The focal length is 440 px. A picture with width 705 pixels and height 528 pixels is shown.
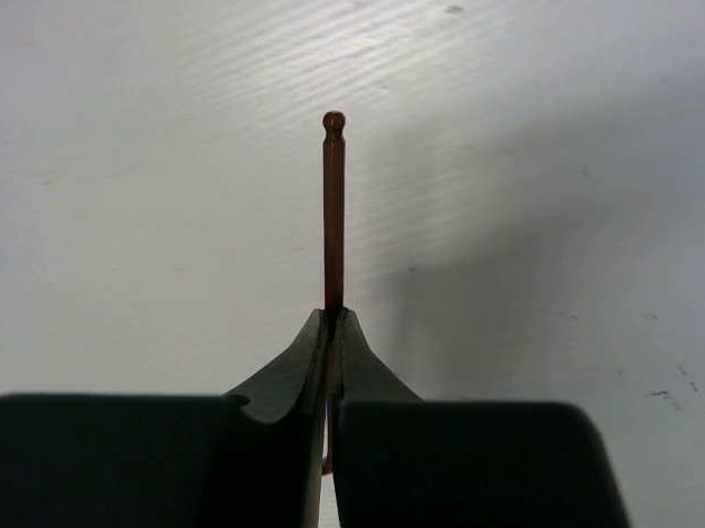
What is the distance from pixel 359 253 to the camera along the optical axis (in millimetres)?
194

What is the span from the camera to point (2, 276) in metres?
0.251

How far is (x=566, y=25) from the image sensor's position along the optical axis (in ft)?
0.486

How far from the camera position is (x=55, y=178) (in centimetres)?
21.8

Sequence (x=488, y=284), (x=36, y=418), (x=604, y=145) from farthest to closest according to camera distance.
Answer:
(x=488, y=284)
(x=604, y=145)
(x=36, y=418)

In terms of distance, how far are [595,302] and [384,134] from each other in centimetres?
11.0

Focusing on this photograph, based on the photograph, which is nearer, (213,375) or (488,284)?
(488,284)

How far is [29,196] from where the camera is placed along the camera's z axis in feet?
0.741

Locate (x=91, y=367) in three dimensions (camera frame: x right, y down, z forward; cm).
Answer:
(-15.7, 6.2, 26.0)

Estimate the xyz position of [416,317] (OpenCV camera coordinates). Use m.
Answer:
(0.029, 0.024, 0.199)

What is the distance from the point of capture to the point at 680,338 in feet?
0.576

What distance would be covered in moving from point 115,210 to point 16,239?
2.83 inches

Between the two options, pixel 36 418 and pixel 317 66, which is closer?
pixel 36 418

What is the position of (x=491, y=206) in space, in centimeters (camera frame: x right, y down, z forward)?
(5.6, -2.3, 17.5)

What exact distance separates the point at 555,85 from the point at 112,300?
235 mm

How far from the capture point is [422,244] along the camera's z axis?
0.186 metres

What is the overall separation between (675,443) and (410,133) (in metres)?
0.180

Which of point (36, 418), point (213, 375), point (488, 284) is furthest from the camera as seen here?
point (213, 375)

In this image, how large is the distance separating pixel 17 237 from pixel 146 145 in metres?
0.105

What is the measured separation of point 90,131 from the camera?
0.205 metres

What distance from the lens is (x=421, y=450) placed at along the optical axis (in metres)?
0.031

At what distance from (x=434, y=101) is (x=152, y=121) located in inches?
4.87

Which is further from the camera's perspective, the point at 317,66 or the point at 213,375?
the point at 213,375
